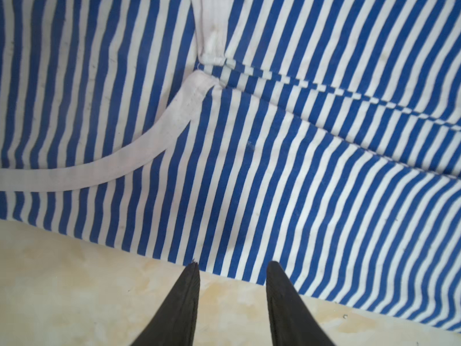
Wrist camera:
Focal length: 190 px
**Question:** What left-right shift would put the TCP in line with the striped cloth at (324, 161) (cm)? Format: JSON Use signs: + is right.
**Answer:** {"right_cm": 5.7}

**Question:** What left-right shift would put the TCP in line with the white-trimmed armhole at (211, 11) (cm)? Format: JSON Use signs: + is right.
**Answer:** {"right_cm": -0.8}

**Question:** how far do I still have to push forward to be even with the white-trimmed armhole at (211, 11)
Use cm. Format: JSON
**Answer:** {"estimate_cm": 6.1}

